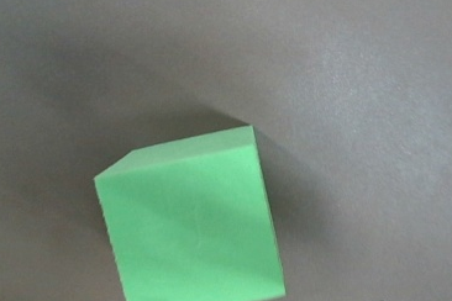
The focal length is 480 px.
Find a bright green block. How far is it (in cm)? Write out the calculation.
Position in the image: (185, 207)
Endpoints: (111, 243), (268, 210)
Span in the image = √((268 - 111)² + (243 - 210)²) = 160 px
Actual span ≈ 5.9 cm
Depth = focal length · actual span / span in the image = 480 · 5.9 / 160 = 17.7 cm
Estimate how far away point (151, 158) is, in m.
0.188
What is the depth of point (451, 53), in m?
0.227
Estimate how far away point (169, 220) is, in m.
0.173
